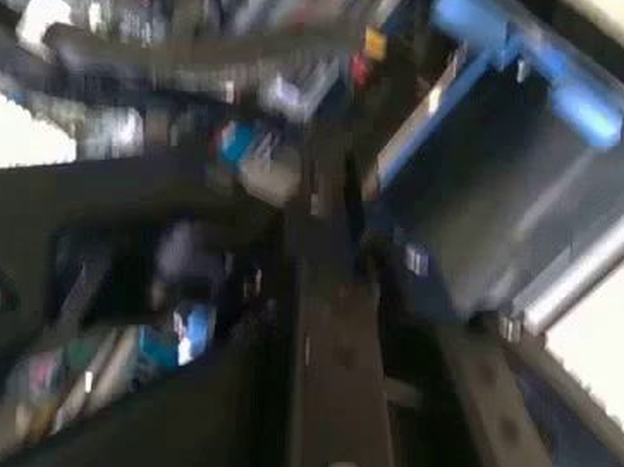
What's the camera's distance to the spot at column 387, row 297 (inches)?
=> 4.4 in from the camera.
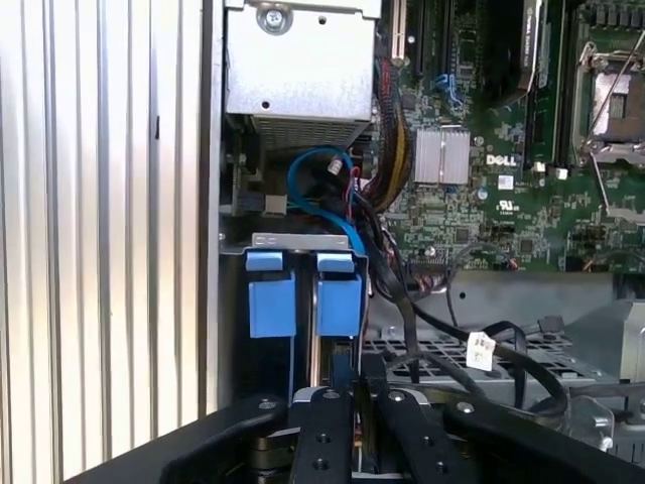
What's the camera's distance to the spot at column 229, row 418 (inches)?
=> 3.9 in from the camera.
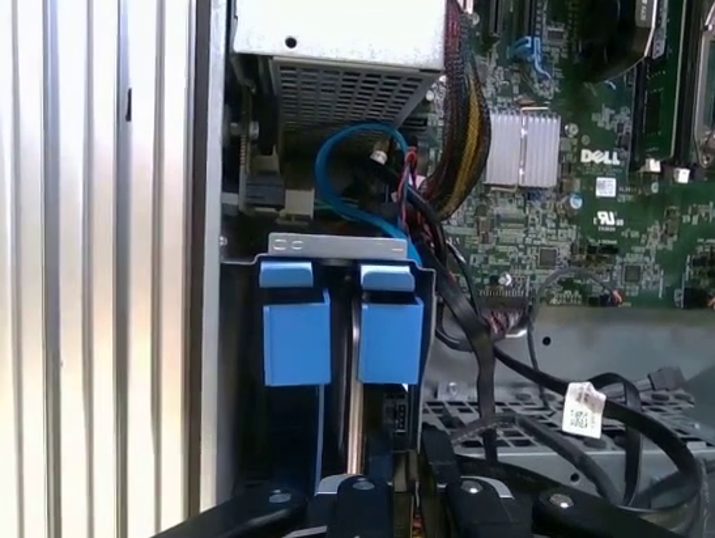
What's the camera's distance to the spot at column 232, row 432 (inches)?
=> 8.8 in from the camera.
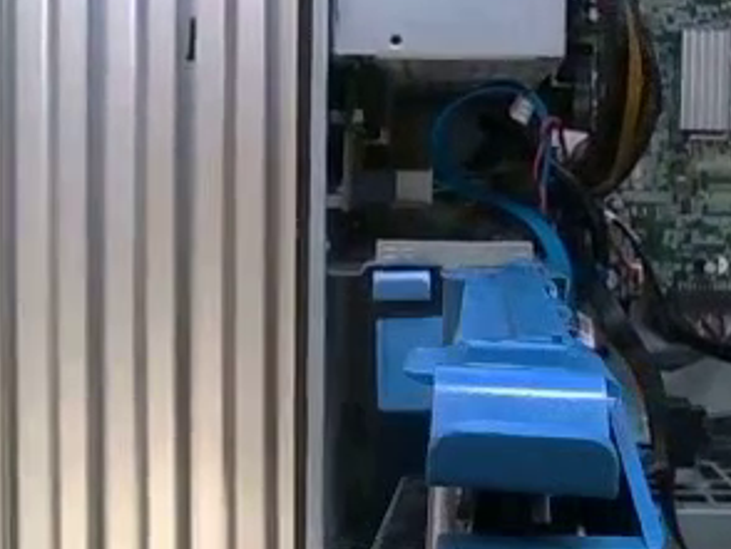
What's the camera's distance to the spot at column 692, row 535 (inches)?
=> 13.1 in from the camera.
